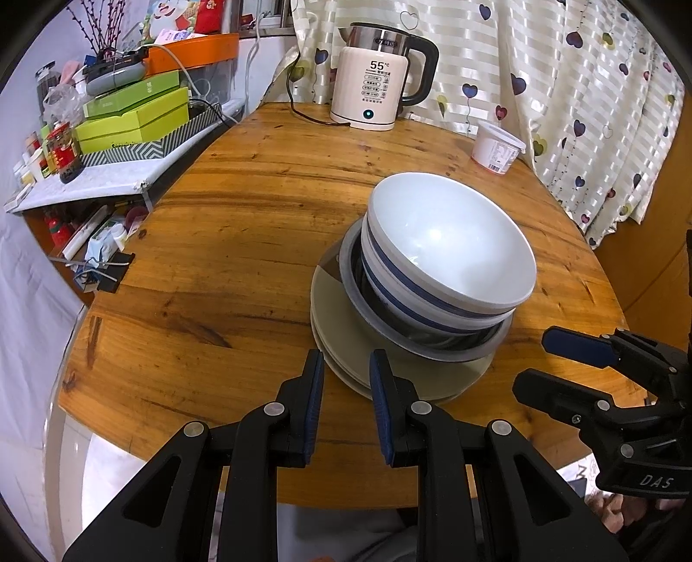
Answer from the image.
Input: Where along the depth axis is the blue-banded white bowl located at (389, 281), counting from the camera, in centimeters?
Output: 12.5 cm.
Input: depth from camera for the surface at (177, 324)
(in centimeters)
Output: 18.5 cm.
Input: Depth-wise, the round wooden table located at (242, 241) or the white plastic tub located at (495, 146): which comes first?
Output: The round wooden table.
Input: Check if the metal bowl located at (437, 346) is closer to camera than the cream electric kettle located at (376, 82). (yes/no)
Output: Yes.
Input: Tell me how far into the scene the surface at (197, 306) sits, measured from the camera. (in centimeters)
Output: 19.8 cm.
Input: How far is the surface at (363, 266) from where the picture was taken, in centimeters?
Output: 15.7 cm.
